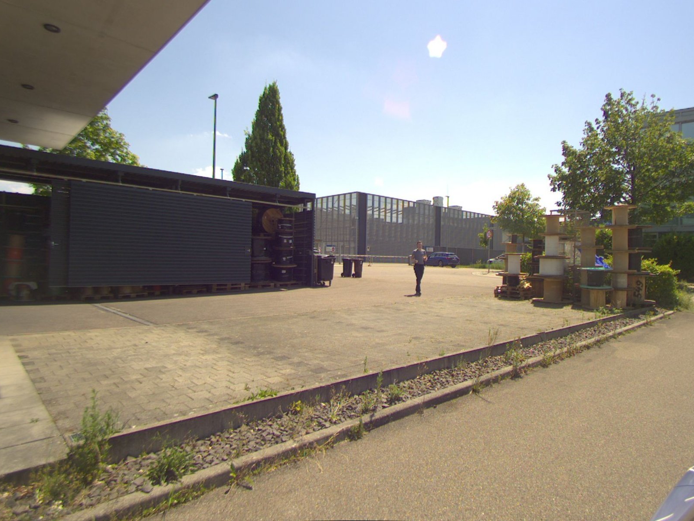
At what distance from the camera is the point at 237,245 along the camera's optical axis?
580 inches

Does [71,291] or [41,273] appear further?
[71,291]

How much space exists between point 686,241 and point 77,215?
3057 centimetres

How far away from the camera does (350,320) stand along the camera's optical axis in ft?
28.2

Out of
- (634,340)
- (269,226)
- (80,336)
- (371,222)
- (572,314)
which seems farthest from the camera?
(371,222)

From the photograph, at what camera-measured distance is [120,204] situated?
40.4 feet

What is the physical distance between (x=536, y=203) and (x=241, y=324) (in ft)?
102

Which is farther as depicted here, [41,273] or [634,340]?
[41,273]

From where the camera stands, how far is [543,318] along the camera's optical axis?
369 inches

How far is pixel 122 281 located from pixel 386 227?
49.2 metres

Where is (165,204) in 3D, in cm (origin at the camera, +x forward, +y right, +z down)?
(1315, -549, -164)

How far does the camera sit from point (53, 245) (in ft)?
37.5

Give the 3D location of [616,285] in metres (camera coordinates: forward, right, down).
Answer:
(11.65, 7.40, 0.65)

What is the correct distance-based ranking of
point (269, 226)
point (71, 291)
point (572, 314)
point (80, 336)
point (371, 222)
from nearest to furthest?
point (80, 336) < point (572, 314) < point (71, 291) < point (269, 226) < point (371, 222)

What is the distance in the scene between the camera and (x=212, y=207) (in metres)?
14.1

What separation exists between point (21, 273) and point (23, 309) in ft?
10.1

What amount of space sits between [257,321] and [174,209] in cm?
668

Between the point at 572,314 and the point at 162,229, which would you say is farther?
the point at 162,229

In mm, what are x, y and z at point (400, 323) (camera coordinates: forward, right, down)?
(8205, 1015, 1154)

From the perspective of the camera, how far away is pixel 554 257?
42.6 ft

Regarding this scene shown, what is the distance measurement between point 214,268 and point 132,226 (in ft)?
8.95

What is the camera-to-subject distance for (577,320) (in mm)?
9085

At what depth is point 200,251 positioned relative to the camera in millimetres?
13855
